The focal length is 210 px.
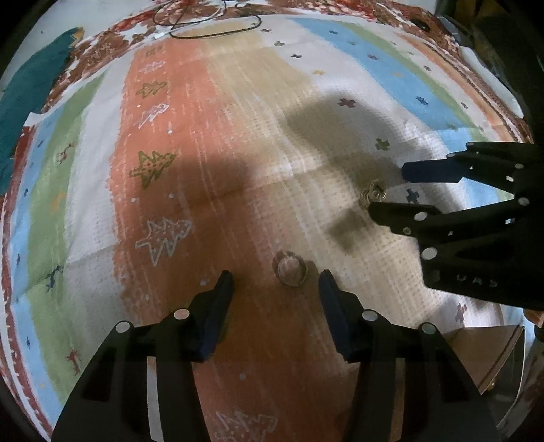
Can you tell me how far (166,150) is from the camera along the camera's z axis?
14.8cm

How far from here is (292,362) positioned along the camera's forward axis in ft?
0.34

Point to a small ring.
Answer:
(290, 270)

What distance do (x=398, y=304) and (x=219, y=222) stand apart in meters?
0.13

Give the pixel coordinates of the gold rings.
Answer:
[372,191]

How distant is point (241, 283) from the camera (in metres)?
0.12

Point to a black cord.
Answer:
(216, 35)

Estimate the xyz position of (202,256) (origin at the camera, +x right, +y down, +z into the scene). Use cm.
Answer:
(-4.5, 2.0, 12.3)

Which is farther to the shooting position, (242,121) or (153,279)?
(242,121)

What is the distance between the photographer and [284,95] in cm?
17.5

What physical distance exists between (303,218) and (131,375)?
4.99 inches

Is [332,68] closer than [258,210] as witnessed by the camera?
No

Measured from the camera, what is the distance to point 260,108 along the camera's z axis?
0.551 feet

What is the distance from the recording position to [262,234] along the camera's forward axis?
0.13 m

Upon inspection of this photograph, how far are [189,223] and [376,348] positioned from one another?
12.4 cm

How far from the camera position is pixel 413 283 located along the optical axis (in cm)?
12.4

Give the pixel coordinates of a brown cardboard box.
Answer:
(490,350)

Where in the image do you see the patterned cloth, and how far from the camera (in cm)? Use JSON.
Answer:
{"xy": [211, 143], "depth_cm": 15.3}

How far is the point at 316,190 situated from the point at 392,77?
9.66 inches

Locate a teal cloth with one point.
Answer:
[27, 91]

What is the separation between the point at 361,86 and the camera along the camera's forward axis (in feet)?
0.62

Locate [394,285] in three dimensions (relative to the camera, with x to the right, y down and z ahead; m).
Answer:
(0.082, 0.042, 0.123)

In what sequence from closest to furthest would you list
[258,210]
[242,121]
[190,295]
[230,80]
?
[190,295] < [258,210] < [242,121] < [230,80]
